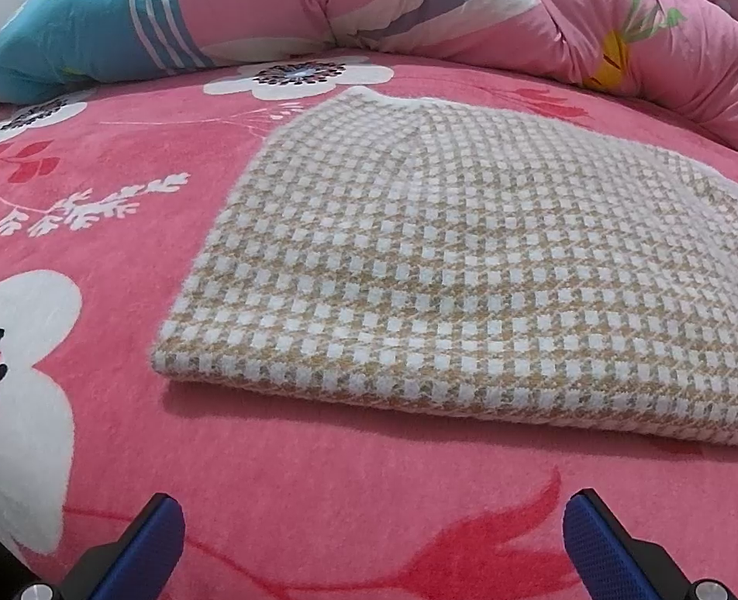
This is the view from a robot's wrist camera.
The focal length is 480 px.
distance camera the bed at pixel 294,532 approx. 17 centimetres
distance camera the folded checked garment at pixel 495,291 approx. 23 centimetres
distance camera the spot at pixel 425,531 approx. 17 centimetres
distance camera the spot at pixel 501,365 approx. 19 centimetres
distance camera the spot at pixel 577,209 approx. 25 centimetres
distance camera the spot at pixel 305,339 approx. 20 centimetres
